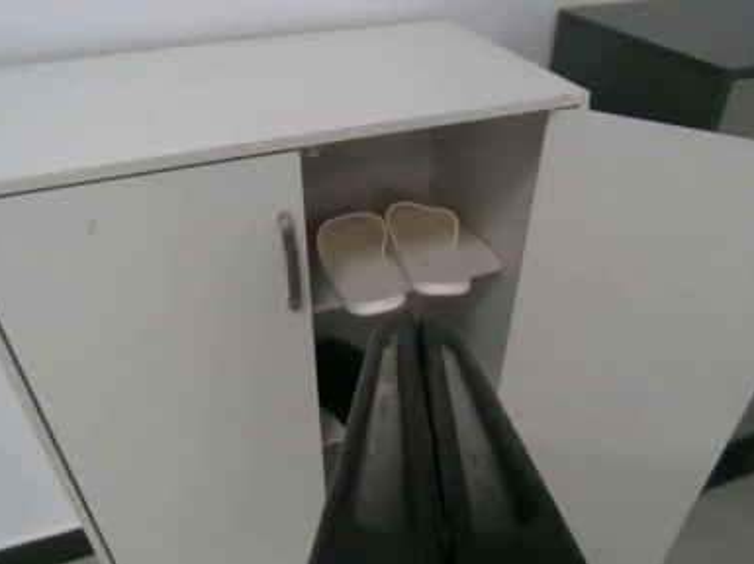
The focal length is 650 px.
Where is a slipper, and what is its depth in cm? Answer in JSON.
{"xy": [420, 224], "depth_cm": 64.8}
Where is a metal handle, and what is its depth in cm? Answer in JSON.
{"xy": [284, 216], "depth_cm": 45.2}
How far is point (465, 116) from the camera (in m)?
0.452
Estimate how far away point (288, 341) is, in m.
0.527
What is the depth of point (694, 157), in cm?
46.1
